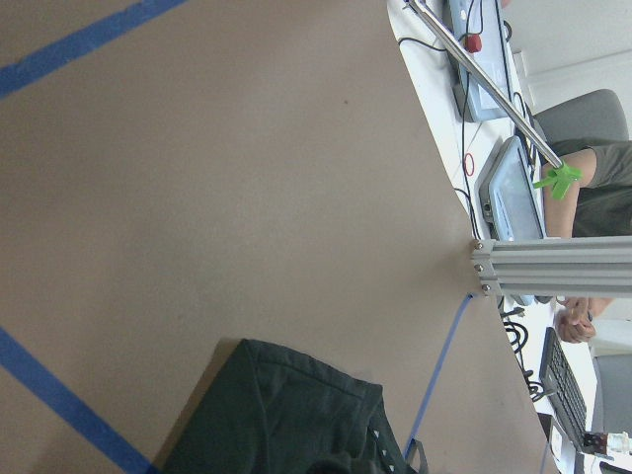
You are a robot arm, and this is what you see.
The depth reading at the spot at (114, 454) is 21.9 centimeters.
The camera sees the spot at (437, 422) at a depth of 46.8 centimeters.
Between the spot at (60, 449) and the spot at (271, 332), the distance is 13.2 centimeters.
